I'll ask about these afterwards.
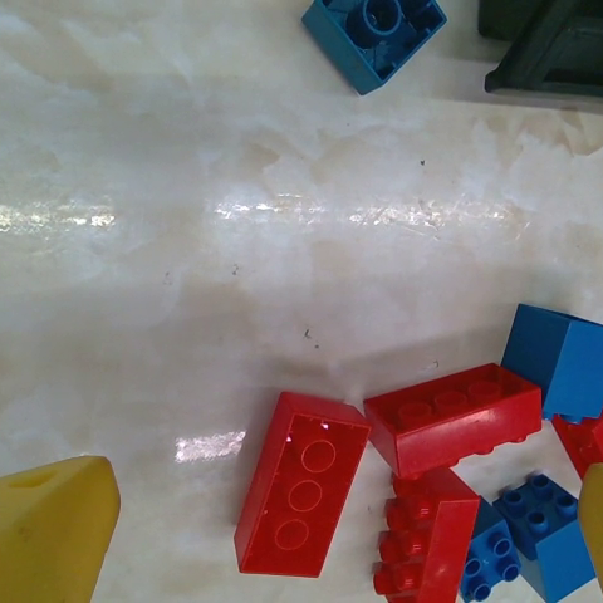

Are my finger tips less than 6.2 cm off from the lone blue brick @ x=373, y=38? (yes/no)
no
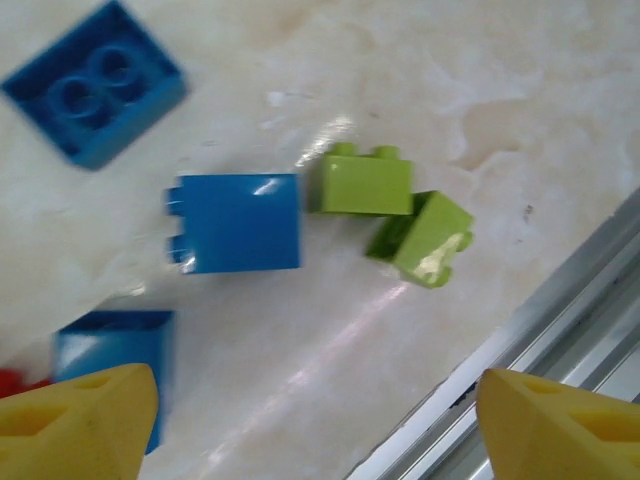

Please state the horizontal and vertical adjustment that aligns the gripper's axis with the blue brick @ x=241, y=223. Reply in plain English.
The gripper is lined up with the blue brick @ x=241, y=223 once it moves 2.4 cm left and 2.2 cm up.
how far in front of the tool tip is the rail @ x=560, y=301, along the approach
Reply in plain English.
The fingertips would draw level with the rail @ x=560, y=301 after a forward move of 8.9 cm.
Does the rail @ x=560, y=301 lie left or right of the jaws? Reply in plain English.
In this image, the rail @ x=560, y=301 sits on the gripper's right.
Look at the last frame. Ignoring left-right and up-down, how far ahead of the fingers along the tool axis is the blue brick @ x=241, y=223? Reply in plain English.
The blue brick @ x=241, y=223 lies ahead of the gripper tips, along the gripper axis, by 4.8 cm.
